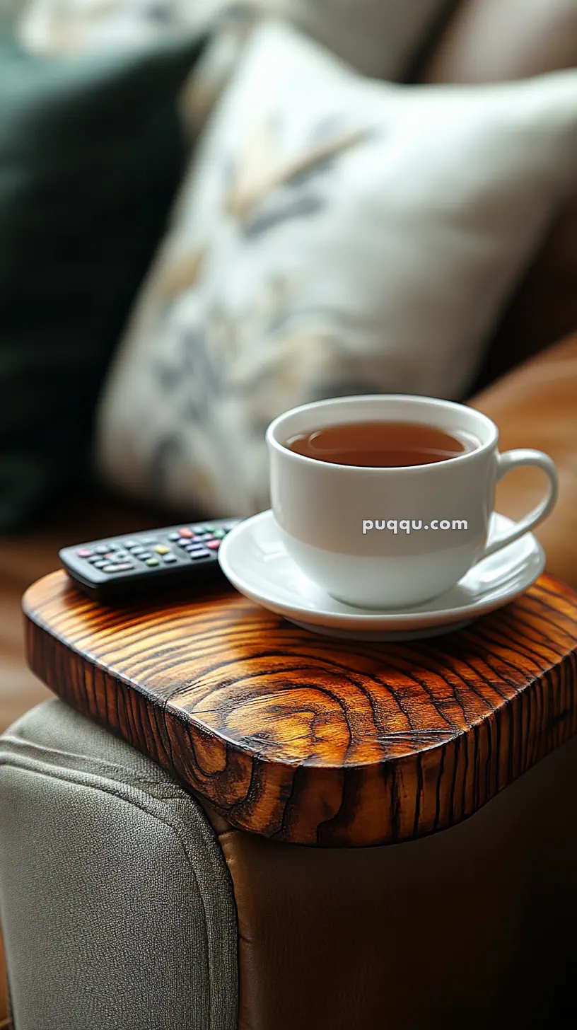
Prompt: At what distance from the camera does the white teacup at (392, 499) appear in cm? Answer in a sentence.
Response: I'd say 67.1 centimeters.

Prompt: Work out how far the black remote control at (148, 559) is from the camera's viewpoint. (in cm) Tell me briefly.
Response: Maybe 75.4 centimeters.

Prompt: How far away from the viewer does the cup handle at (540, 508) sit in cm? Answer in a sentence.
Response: Its depth is about 73.9 centimeters.

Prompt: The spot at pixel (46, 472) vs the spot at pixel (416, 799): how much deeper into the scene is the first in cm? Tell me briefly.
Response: Looks like 48.2 centimeters.

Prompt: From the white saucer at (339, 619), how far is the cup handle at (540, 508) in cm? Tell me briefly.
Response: Roughly 12.3 centimeters in a straight line.

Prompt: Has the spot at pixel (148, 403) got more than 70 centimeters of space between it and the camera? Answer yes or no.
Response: Yes

